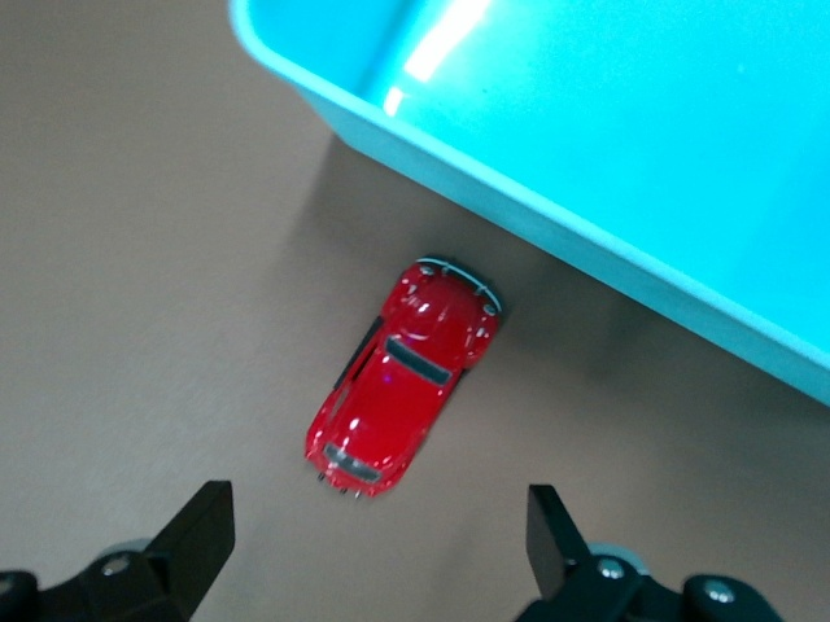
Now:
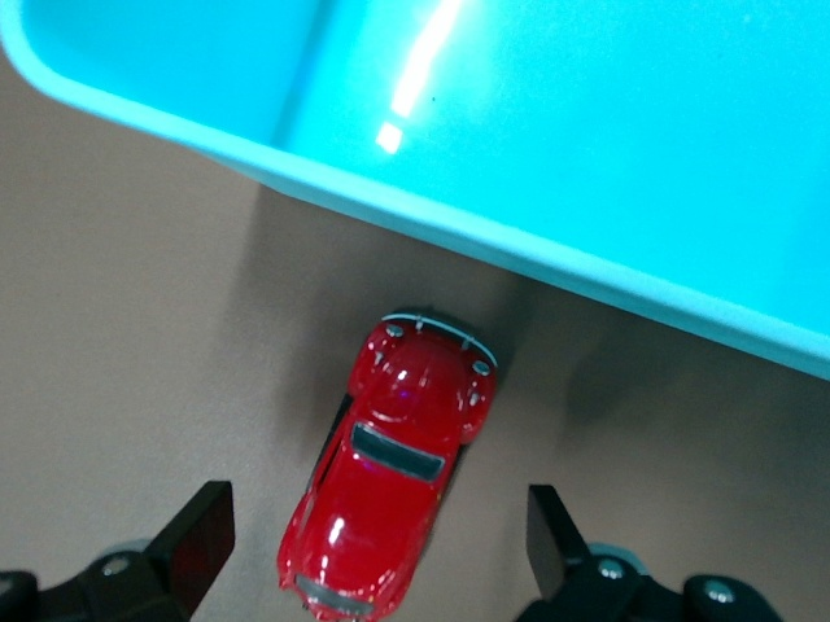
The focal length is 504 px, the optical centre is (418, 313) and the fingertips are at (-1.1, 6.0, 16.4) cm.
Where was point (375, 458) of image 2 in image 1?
[401, 362]
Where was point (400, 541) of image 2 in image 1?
[410, 428]
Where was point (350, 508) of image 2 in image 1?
[376, 398]
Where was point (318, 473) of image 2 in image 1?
[353, 370]
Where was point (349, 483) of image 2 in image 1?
[378, 379]
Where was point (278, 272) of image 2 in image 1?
[336, 211]
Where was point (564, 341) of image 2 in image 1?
[556, 302]
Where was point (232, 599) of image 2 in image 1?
[265, 463]
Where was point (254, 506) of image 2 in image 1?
[290, 396]
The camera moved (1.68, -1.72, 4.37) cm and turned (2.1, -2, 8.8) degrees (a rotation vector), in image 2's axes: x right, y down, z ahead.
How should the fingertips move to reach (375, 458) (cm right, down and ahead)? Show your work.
Match in image 1: (401, 362)
Lens distortion: small
Corrected for the turn = (401, 362) rotated by (-2.1, 2, -8.8) degrees = (428, 381)
Disparity in y = 381 - 458 = -77 px
Pixels from centre = 381 - 313 = 68 px
Depth = (focal length * move down - pixels from centre * move ahead) / disparity = (504 * (-1.72) - 68 * 4.37) / (-77) = (-866.88 - 297.16) / (-77) = -1164.04 / (-77) = 15.1 cm
Right of the camera = (x - centre x) * depth / focal length = (375 - 418) * 15.1 / 504 = -1.3 cm
Down from the camera = (y - centre y) * depth / focal length = (458 - 313) * 15.1 / 504 = 4.3 cm
From the fingertips = (right, down, depth) - fingertips = (-1.3, 4.3, 15.1) - (-1.1, 6.0, 16.4) = (-0.2, -1.7, -1.3) cm
Between the fingers? maybe
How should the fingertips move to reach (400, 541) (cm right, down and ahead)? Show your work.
Match in image 1: (410, 428)
Lens distortion: small
Corrected for the turn = (410, 428) rotated by (-2.1, 2, -8.8) degrees = (447, 446)
Disparity in y = 446 - 541 = -95 px
Pixels from centre = 446 - 313 = 133 px
Depth = (focal length * move down - pixels from centre * move ahead) / disparity = (504 * (-1.72) - 133 * 4.37) / (-95) = (-866.88 - 581.21) / (-95) = -1448.09 / (-95) = 15.2 cm
Right of the camera = (x - centre x) * depth / focal length = (400 - 418) * 15.2 / 504 = -0.5 cm
Down from the camera = (y - centre y) * depth / focal length = (541 - 313) * 15.2 / 504 = 6.9 cm
From the fingertips = (right, down, depth) - fingertips = (-0.5, 6.9, 15.2) - (-1.1, 6.0, 16.4) = (0.6, 0.9, -1.2) cm
Between the fingers? yes
